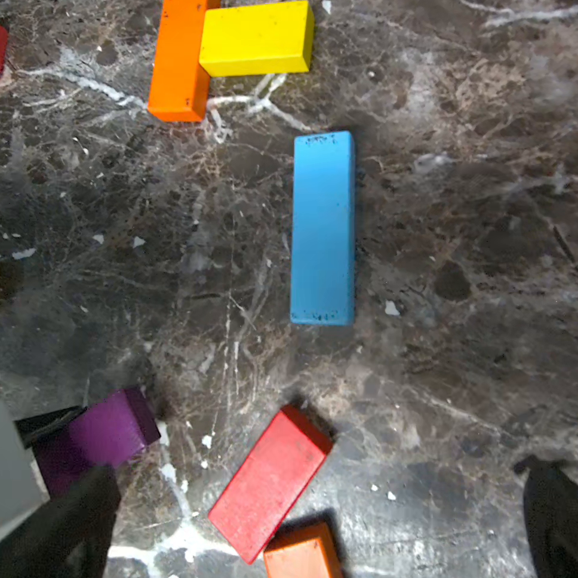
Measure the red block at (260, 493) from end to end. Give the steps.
Real span ≈ 6.4 cm
Edge pixels: (228, 541), (310, 422)
Span in pixels = √((310 - 228)² + (541 - 422)²) = 145 px
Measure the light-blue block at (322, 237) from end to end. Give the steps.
Real span ≈ 8.6 cm
Edge pixels: (322, 324), (324, 134)
Span in pixels = √((324 - 322)² + (324 - 134)²) = 190 px
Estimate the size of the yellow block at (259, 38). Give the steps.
Real span ≈ 6.2 cm
Edge pixels: (202, 42), (312, 35)
Span in pixels = √((312 - 202)² + (42 - 35)²) = 110 px
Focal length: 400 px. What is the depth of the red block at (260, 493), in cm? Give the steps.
Distance from the camera = focal length × real span / span in pixels = 400 × 6.4 / 145 = 17.7 cm
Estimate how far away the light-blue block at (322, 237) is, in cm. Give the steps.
Distance from the camera = focal length × real span / span in pixels = 400 × 8.6 / 190 = 18.1 cm
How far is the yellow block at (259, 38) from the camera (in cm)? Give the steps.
Distance from the camera = focal length × real span / span in pixels = 400 × 6.2 / 110 = 22.5 cm
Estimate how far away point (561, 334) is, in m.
0.173
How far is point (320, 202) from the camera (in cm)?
19.4
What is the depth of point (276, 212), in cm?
21.5
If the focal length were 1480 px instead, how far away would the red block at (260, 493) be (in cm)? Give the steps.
Distance from the camera = focal length × real span / span in pixels = 1480 × 6.4 / 145 = 65.3 cm
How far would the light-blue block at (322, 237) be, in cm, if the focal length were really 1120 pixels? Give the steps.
Distance from the camera = focal length × real span / span in pixels = 1120 × 8.6 / 190 = 50.7 cm
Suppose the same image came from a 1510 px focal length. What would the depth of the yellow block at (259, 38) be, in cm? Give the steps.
Distance from the camera = focal length × real span / span in pixels = 1510 × 6.2 / 110 = 85.1 cm
